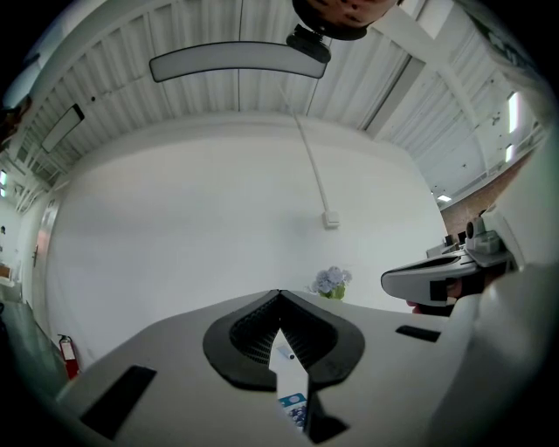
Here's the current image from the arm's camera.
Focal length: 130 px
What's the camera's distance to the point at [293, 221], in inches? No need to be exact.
27 inches
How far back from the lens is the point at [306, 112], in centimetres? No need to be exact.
111 centimetres
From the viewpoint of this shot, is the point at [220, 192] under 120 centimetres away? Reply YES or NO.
YES
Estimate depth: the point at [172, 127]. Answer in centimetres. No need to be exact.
86 centimetres
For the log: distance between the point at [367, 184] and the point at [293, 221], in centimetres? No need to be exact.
70 centimetres
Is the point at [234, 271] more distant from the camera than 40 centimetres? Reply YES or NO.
YES
